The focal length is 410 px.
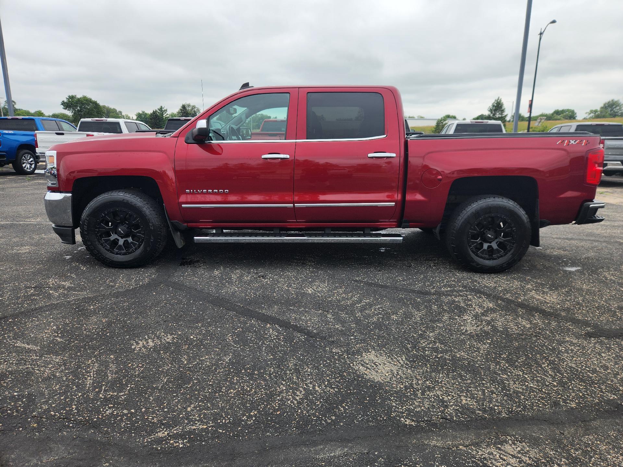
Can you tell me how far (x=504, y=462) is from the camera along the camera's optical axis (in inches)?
74.0

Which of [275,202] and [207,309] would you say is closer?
[207,309]

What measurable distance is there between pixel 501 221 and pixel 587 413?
2392 millimetres

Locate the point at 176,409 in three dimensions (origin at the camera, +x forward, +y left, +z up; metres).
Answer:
(2.23, 0.74, -0.96)

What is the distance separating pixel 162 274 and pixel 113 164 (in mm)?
1274

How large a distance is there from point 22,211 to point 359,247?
649 centimetres

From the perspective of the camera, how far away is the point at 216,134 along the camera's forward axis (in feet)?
14.5

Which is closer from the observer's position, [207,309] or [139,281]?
[207,309]

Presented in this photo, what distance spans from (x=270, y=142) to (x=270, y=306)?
1.75 metres

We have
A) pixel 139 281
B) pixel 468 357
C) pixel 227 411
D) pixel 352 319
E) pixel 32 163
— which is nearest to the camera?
pixel 227 411

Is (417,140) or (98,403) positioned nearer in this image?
(98,403)

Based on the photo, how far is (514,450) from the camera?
6.40 ft

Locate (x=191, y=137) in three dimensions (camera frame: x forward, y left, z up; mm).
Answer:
(4254, 1249, 1008)

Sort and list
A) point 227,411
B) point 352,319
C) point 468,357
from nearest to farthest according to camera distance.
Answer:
point 227,411 < point 468,357 < point 352,319

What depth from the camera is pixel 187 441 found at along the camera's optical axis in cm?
200

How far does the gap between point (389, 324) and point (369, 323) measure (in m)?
0.16

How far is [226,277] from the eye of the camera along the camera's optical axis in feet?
14.0

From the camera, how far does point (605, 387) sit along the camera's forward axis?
243cm

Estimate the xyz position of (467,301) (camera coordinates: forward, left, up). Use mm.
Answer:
(3672, -1408, -610)

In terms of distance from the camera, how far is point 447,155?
13.7 feet

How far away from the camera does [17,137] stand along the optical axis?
1324 cm

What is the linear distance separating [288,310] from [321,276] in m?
0.92

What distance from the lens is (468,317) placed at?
3.34 metres
